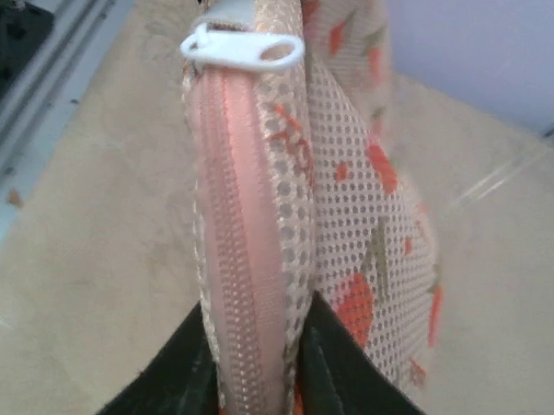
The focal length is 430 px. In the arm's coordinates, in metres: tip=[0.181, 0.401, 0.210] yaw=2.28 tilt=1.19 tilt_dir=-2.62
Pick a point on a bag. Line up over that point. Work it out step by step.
Bag: at (307, 209)
Where the gripper would land: (260, 315)
Offset right in the image ≈ -0.002 m
Offset up in the image ≈ 0.013 m
Image right, in the arm's axes = (cos(yaw), sin(yaw)) = (cos(2.28), sin(2.28)) = (-0.651, 0.759)
Image up, in the arm's axes = (-sin(yaw), cos(yaw)) = (-0.759, -0.651)
Move = offset right × image right + offset up × image up = -0.002 × (-0.651, 0.759) + 0.013 × (-0.759, -0.651) = (-0.009, -0.010) m
New position = tip + move = (0.181, 0.401) + (-0.009, -0.010) = (0.172, 0.391) m
Length of the move = √((-0.009)² + (-0.010)²) = 0.013 m
Lined up before moving (within 0.02 m)? 0.013 < 0.02, so yes
